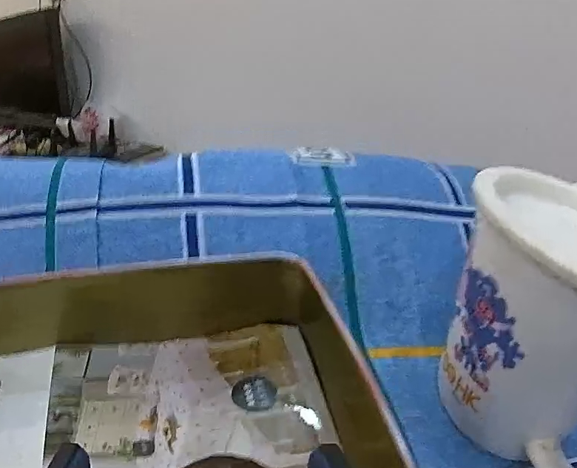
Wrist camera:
Q1. Estimate depth: the spot at pixel (558,160). Reply in plain English.
A1. The spot at pixel (558,160) appears at a camera distance of 91.2 centimetres.

Q2. At what distance from the camera does the white mug at (555,330) appear? Reply in plain English.
A2. The picture puts the white mug at (555,330) at a depth of 13.1 centimetres.

Q3. Depth of the open metal tin at (369,417) from the viewer? Reply in plain English.
A3. The depth at the open metal tin at (369,417) is 13.3 centimetres.

Q4. What is the direct line distance between the spot at pixel (538,247) and the spot at pixel (51,312)? Reply in plain English.
A4. The direct distance between the spot at pixel (538,247) and the spot at pixel (51,312) works out to 19.0 centimetres.

Q5. Is the spot at pixel (51,312) farther from the camera than the spot at pixel (250,160), or is it the other way around? Reply in plain English.
A5. Between the spot at pixel (51,312) and the spot at pixel (250,160), the more distant from the lens is the spot at pixel (250,160).

Q6. Range to the spot at pixel (265,157)? Reply in plain English.
A6. The depth of the spot at pixel (265,157) is 26.2 centimetres.

Q7. Is the distance from the camera to the spot at pixel (98,254) smaller than the distance from the camera to the spot at pixel (538,247)?
A7. No

Q8. Give me the range from the camera to the spot at pixel (452,447). Reply in plain English.
A8. The spot at pixel (452,447) lies at roughly 17.0 centimetres from the camera.

